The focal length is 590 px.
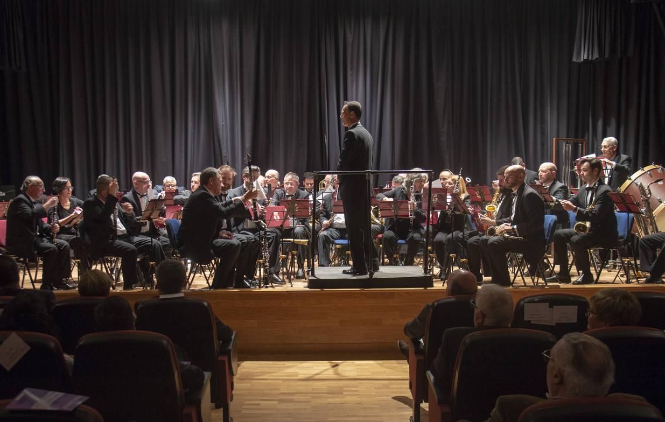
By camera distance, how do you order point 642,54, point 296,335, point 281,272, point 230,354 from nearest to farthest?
point 230,354, point 296,335, point 281,272, point 642,54

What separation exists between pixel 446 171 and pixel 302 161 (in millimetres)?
2987

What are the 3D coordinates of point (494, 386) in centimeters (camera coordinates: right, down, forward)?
(67, 73, 247)

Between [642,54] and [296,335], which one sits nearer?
[296,335]

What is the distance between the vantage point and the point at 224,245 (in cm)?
582

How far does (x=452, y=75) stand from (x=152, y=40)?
210 inches

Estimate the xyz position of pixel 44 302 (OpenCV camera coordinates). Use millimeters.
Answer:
(-1353, 431, 2736)

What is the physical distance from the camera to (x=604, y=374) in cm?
186

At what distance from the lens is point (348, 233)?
5493 millimetres

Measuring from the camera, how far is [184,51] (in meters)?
10.4

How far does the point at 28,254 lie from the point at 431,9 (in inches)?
303

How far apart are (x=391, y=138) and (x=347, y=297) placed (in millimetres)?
5890

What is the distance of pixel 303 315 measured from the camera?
16.8 feet

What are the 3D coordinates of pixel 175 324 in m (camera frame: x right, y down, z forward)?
(-0.84, 0.61, 3.15)

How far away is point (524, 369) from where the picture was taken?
7.98 feet

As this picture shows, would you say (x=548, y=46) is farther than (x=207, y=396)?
Yes

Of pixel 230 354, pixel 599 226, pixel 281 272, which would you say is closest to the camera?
pixel 230 354

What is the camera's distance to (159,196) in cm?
818

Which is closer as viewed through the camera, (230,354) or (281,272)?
(230,354)

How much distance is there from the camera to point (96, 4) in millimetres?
10209

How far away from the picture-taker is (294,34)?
1045 cm

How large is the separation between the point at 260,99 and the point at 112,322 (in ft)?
27.4

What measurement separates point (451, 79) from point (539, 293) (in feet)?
19.9
